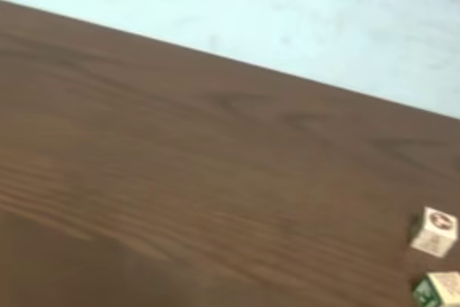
Side to side, the width of the whitish block at (435, 240) is about four centimetres.
The real-world distance between the cream cube at (444, 299) and the whitish block at (435, 240) is approximately eight centimetres.
Seen from the camera, the cream cube at (444, 299) lies at a depth of forty-one centimetres.
